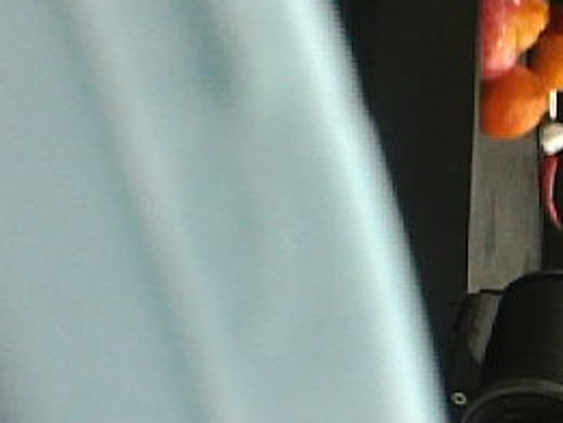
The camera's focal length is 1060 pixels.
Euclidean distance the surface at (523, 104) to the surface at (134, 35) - 110.7 cm.
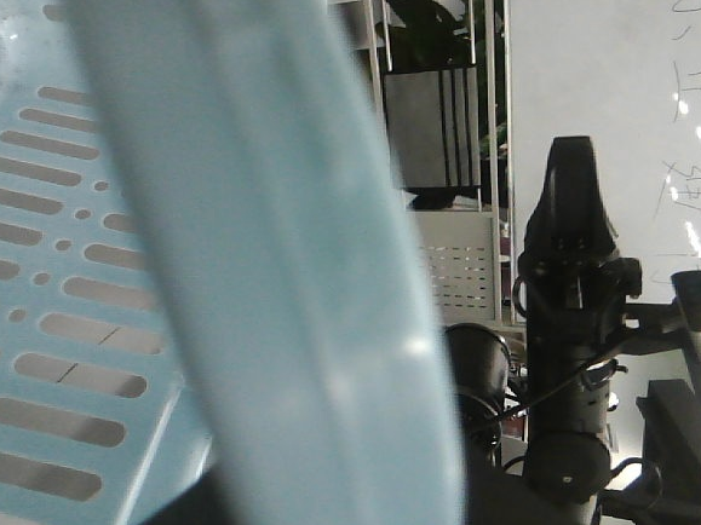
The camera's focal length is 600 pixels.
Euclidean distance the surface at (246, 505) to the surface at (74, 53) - 31.6 cm.
